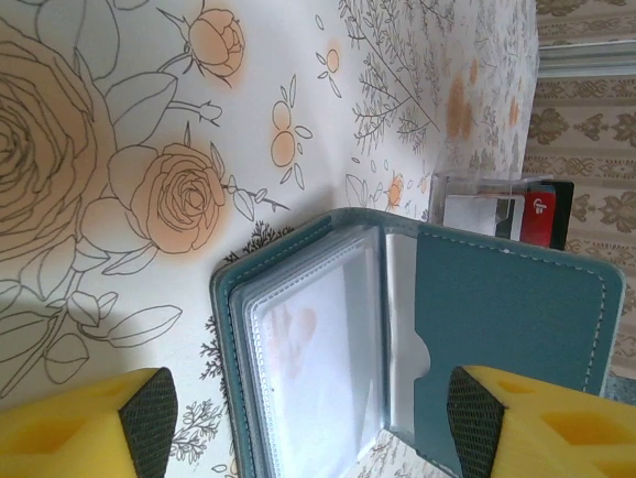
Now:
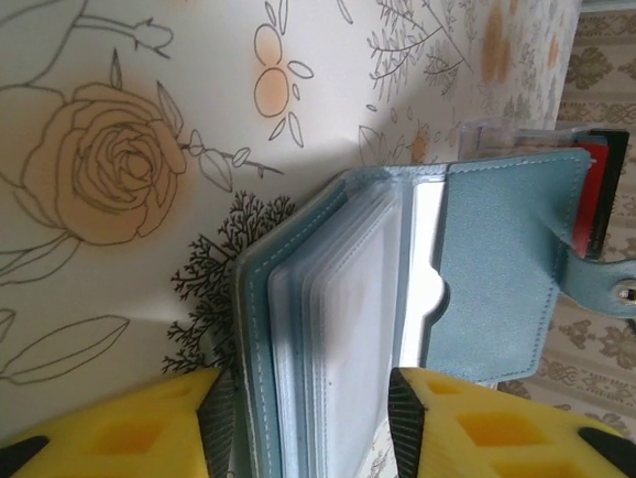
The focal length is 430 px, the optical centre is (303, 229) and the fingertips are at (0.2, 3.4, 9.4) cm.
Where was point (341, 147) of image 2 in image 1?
[332, 190]
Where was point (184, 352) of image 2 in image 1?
[215, 342]
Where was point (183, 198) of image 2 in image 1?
[221, 224]
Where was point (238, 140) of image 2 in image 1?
[259, 183]
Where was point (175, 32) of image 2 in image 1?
[223, 109]
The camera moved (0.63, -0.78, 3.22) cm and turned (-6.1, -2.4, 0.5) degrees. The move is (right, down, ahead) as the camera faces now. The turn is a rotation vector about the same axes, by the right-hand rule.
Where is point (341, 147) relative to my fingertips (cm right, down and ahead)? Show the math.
In image 1: (332, 190)
Lens distortion: small
Without the rotation = (332, 190) rotated by (6.1, 2.4, -0.5) degrees = (350, 143)
Disparity in x = 350 - 341 = 9 px, too small to triangulate
Estimated depth ≈ 13.0 cm
Right of the camera = (x - centre x) × depth / focal length = (341 - 303) × 13.0 / 430 = 1.1 cm
Down from the camera = (y - centre y) × depth / focal length = (147 - 229) × 13.0 / 430 = -2.5 cm
From the fingertips = (right, down, depth) - fingertips = (1.1, -2.5, 13.0) - (0.2, 3.4, 9.4) = (0.9, -5.9, 3.6) cm
Between the fingers? no
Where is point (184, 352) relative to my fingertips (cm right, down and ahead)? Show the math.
In image 1: (215, 342)
Lens distortion: small
Without the rotation = (215, 342) rotated by (6.1, 2.4, -0.5) degrees = (236, 294)
Disparity in y = 294 - 352 = -58 px
Pixels from centre = 294 - 229 = 65 px
Depth = (focal length × move down - pixels from centre × move ahead) / disparity = (430 × (-0.78) - 65 × 3.22) / (-58) = (-335.4 - 209.3) / (-58) = -544.7 / (-58) = 9.4 cm
Right of the camera = (x - centre x) × depth / focal length = (184 - 303) × 9.4 / 430 = -2.6 cm
Down from the camera = (y - centre y) × depth / focal length = (352 - 229) × 9.4 / 430 = 2.7 cm
From the fingertips = (right, down, depth) - fingertips = (-2.6, 2.7, 9.4) - (0.2, 3.4, 9.4) = (-2.8, -0.7, 0.0) cm
Between the fingers? maybe
